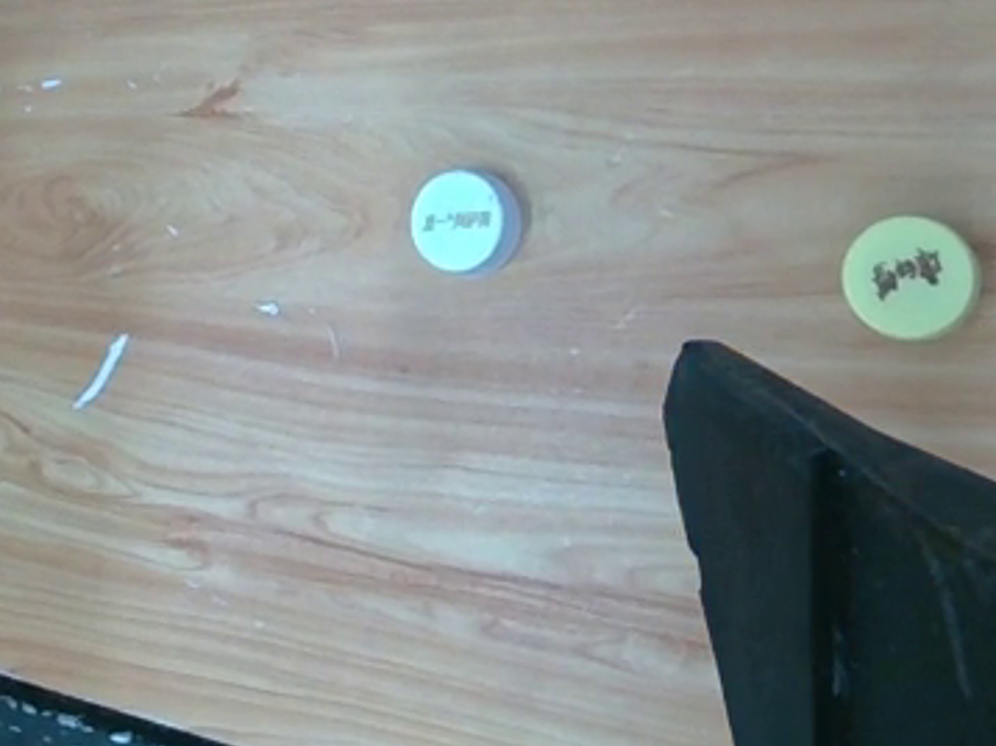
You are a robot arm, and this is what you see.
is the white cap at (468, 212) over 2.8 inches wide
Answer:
no
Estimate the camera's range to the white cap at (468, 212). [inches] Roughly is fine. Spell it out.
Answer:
thirteen inches
